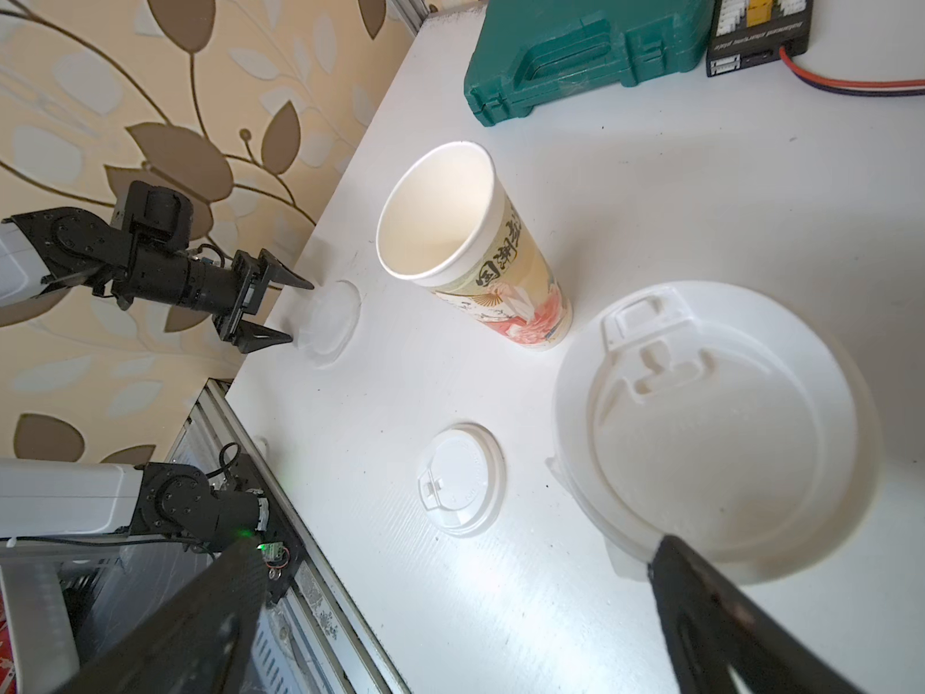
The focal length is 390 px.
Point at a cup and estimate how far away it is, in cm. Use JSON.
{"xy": [474, 268], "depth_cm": 22.4}
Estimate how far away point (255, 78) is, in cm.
60.7
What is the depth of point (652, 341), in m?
0.130
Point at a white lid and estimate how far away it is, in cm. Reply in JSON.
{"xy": [717, 435], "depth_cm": 11.4}
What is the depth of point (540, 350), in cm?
35.2
